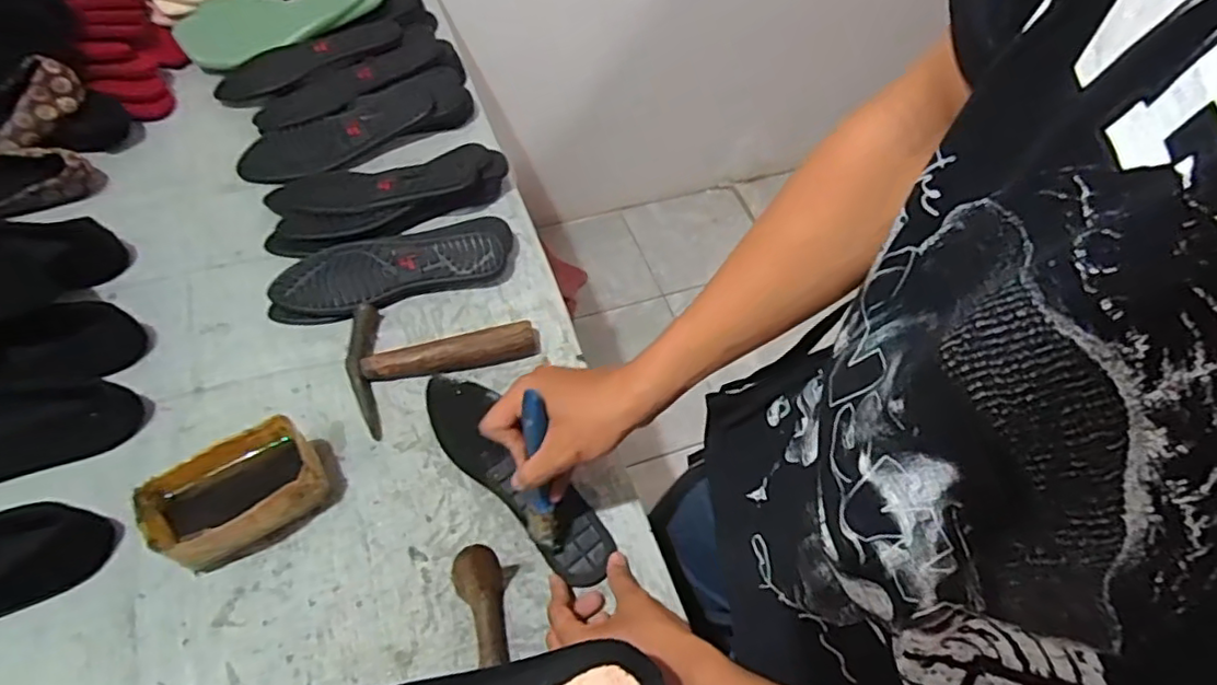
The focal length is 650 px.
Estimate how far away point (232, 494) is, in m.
0.504
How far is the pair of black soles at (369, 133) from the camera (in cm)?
79.7
